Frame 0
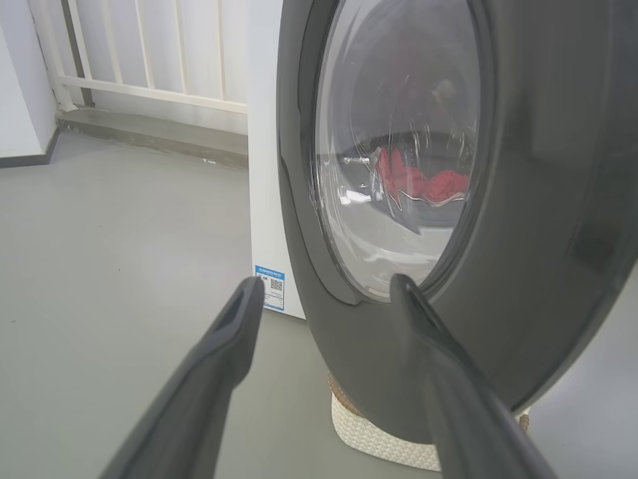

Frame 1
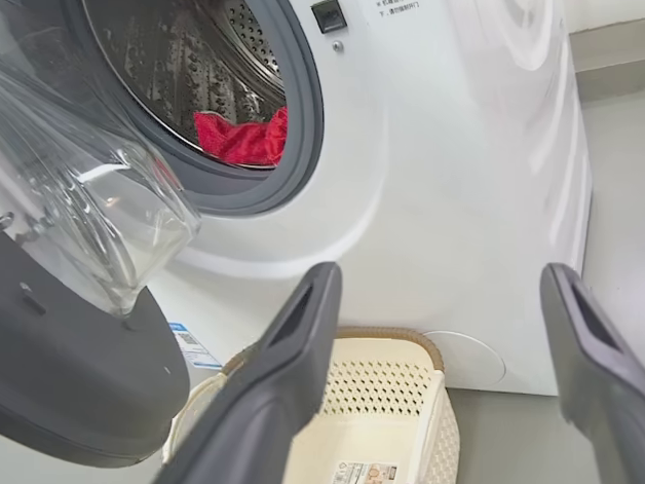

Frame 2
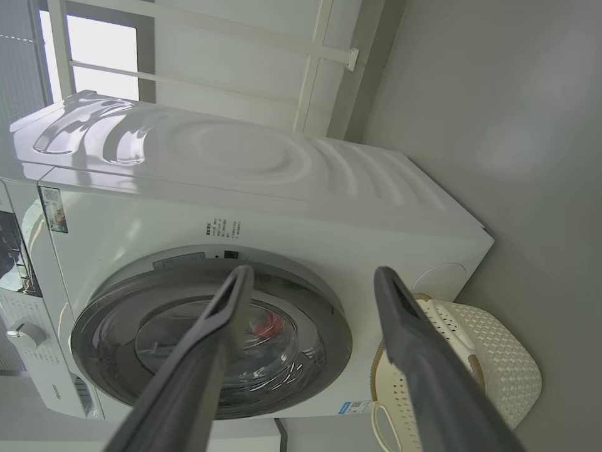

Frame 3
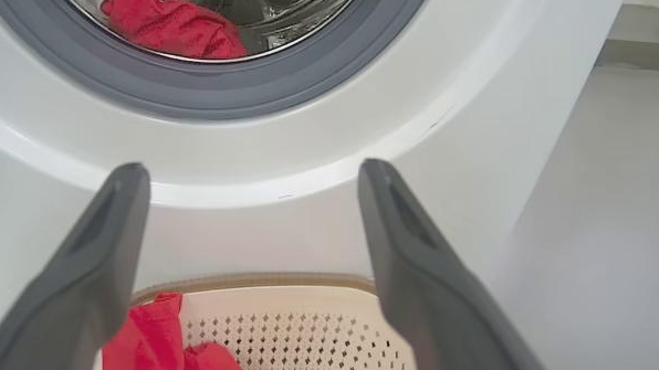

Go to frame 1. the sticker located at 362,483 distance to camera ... 1.9ft
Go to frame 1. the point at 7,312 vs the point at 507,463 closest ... the point at 7,312
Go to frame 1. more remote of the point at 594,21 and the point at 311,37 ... the point at 594,21
